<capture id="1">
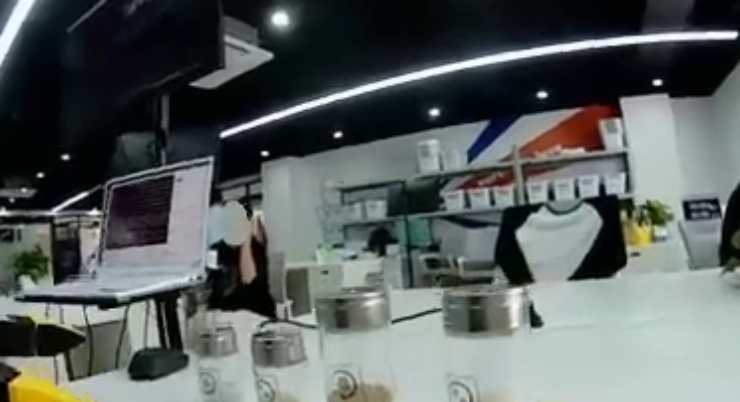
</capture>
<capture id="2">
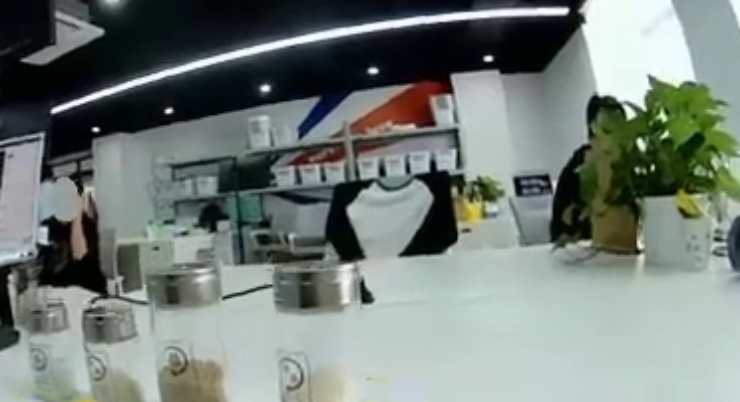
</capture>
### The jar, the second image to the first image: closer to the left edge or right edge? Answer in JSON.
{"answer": "right edge"}

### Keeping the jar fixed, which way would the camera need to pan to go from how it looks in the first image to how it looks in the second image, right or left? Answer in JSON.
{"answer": "right"}

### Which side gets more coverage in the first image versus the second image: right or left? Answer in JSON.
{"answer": "left"}

